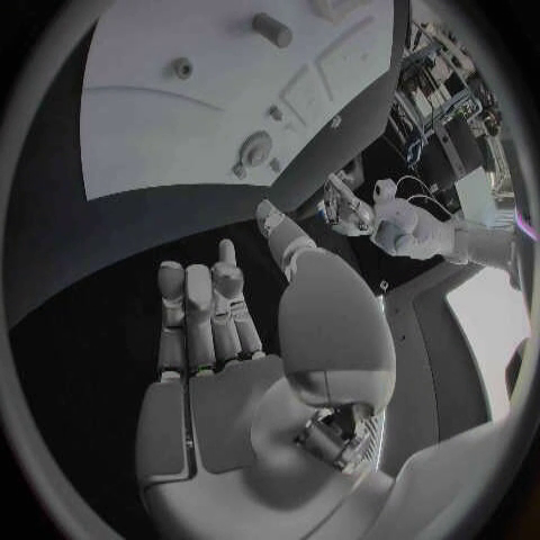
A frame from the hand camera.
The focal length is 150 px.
distance camera to the spot at pixel [285, 124] (mm) ... 211
excess range of the spot at pixel [309, 125] relative to the spot at pixel [272, 123] (mm) ... 44
depth to the spot at pixel [167, 206] (mm) ... 210
dist the spot at pixel [147, 240] to the spot at pixel [167, 206] (mm) ... 76
measured depth of the spot at pixel [147, 240] (mm) ... 234
the spot at pixel [272, 150] depth from viewpoint (mm) ... 258
